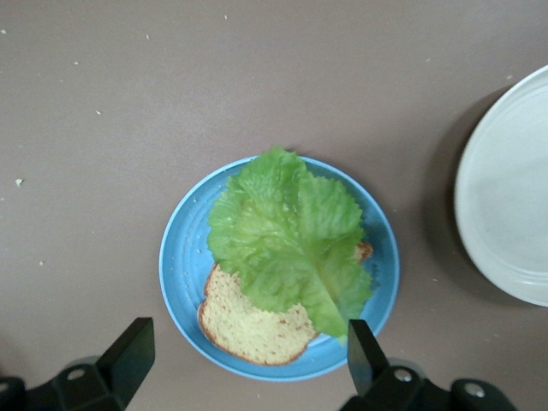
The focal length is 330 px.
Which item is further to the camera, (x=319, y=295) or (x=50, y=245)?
(x=50, y=245)

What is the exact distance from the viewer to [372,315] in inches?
11.13

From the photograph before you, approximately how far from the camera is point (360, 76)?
27.0 cm

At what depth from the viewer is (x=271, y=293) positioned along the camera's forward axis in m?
0.257

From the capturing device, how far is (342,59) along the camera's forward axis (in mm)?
268

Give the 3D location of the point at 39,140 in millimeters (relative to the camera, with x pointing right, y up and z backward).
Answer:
(-208, 58, -289)

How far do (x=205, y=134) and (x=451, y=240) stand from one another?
0.766 ft

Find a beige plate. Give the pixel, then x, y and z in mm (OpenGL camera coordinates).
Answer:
(515, 197), at (200, 8, -274)

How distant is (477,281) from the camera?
11.64 inches

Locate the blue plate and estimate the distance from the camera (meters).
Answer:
[181,282], 0.291 meters

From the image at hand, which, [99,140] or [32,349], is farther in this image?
[32,349]

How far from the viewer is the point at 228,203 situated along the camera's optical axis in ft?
0.849

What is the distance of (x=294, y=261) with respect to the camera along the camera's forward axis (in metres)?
0.253

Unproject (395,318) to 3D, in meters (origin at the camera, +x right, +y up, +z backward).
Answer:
(0.110, -0.104, -0.306)

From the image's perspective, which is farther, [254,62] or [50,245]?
[50,245]

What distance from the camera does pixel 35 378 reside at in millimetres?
333

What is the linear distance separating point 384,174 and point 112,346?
0.771ft

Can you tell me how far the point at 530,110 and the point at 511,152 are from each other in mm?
34

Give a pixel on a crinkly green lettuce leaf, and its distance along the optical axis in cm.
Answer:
(287,240), 25.3 cm

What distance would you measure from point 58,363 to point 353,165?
0.346 m
